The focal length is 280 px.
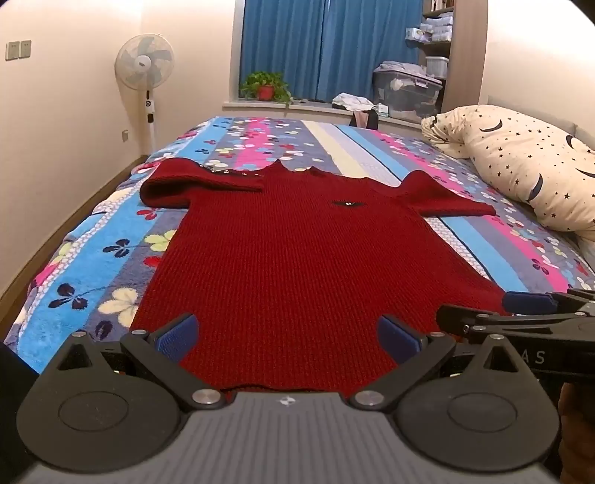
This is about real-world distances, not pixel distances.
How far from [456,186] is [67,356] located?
116.1cm

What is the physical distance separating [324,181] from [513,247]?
54.3 centimetres

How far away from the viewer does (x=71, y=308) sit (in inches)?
10.93

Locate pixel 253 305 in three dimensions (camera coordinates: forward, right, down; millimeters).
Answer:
(320, -42, 66)

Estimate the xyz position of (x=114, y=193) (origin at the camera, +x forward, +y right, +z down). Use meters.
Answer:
(0.572, -0.430, -0.136)

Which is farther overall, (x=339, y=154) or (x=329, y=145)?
(x=329, y=145)

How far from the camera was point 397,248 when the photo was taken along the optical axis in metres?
0.46

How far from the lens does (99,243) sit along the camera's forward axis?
15.69 inches

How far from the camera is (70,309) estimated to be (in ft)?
0.90

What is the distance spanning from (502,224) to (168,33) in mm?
2477

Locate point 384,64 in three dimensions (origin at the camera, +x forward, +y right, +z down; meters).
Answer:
(2.140, 0.913, -1.781)

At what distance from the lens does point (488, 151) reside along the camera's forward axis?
101.7cm

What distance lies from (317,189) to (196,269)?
38.4cm

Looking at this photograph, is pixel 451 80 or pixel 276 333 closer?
pixel 276 333

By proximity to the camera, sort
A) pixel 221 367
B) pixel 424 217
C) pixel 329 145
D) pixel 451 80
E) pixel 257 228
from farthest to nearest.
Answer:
pixel 451 80 > pixel 329 145 > pixel 424 217 > pixel 257 228 > pixel 221 367

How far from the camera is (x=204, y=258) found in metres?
0.38

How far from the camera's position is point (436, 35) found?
5.951 feet

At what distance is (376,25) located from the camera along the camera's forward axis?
2.07 meters

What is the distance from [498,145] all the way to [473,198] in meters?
0.45

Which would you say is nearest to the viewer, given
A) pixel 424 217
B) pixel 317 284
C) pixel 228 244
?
pixel 317 284

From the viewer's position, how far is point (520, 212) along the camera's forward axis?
0.84m

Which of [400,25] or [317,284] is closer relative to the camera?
[317,284]

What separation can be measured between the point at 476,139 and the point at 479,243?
0.94 meters
